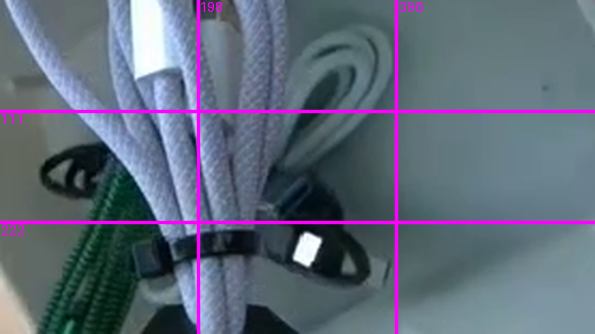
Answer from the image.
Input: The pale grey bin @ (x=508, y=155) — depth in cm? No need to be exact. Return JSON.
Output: {"answer_cm": 20}
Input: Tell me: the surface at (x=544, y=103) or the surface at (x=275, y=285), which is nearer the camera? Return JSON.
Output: {"answer": "surface at (x=544, y=103)"}
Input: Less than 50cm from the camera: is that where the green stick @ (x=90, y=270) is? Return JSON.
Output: {"answer": true}
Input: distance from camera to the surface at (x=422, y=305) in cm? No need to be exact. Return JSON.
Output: {"answer_cm": 21}
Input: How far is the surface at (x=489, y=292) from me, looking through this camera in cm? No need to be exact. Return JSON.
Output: {"answer_cm": 20}
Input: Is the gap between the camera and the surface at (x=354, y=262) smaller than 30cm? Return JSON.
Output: {"answer": true}
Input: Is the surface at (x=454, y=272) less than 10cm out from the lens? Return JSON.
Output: {"answer": false}
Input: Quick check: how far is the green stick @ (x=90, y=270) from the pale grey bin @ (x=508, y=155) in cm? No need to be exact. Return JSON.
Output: {"answer_cm": 13}
